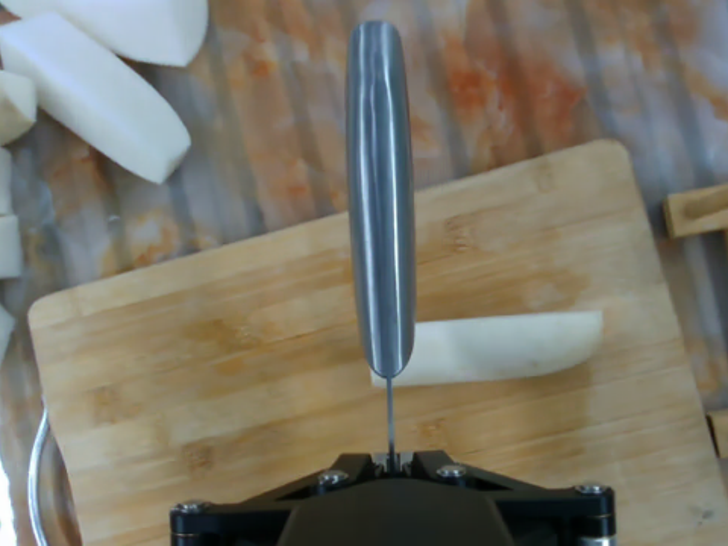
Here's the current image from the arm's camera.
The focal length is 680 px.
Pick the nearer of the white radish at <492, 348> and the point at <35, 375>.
The white radish at <492, 348>.
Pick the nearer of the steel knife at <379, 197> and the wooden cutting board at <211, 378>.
The steel knife.
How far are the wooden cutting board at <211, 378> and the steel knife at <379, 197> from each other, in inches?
10 in.
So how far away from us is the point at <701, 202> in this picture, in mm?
323 mm.
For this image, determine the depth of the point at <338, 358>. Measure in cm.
36 cm.
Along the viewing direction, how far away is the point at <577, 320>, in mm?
325 mm.
